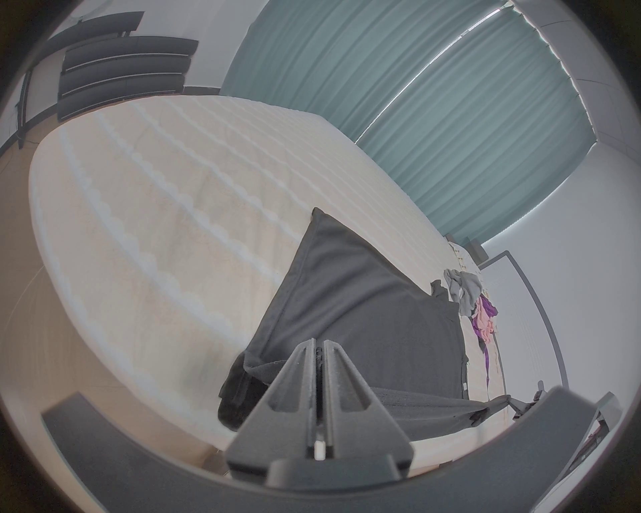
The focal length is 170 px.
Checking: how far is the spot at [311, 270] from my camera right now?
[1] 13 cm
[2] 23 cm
[2] 23 cm
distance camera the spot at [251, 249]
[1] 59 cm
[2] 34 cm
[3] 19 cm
[3] 19 cm
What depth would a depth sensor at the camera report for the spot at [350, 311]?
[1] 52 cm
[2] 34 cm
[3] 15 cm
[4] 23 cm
[4] 23 cm
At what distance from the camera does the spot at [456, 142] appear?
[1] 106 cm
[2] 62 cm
[1] 106 cm
